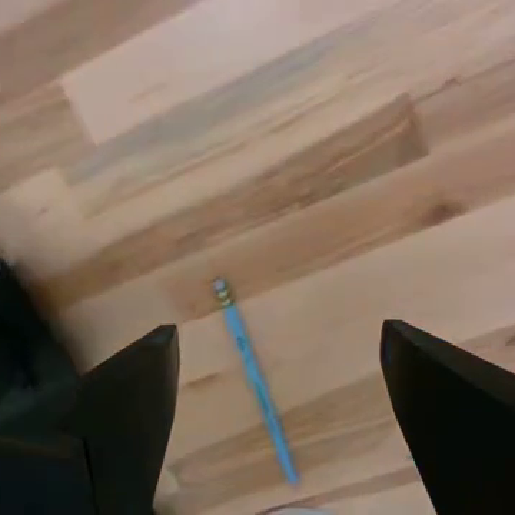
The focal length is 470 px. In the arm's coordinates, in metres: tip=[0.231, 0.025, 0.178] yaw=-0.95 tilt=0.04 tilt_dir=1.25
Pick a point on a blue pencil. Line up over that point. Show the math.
Blue pencil: pixel (232, 314)
Where the gripper would land: (258, 196)
Offset right in the picture ≈ -0.017 m
Offset up in the picture ≈ -0.081 m
Picture right, in the arm's axes = (cos(yaw), sin(yaw)) = (cos(-0.95), sin(-0.95)) = (0.582, -0.813)
Picture up, in the arm's axes = (-sin(yaw), cos(yaw)) = (0.813, 0.582)
Move = offset right × picture right + offset up × picture up = -0.017 × (0.582, -0.813) + (-0.081) × (0.813, 0.582) = (-0.076, -0.033) m
Goal = tip + move = (0.231, 0.025) + (-0.076, -0.033) = (0.155, -0.008) m
Length of the move = √((-0.076)² + (-0.033)²) = 0.083 m
Lined up already (within 0.02 m)? 0.083 ≥ 0.02, so no
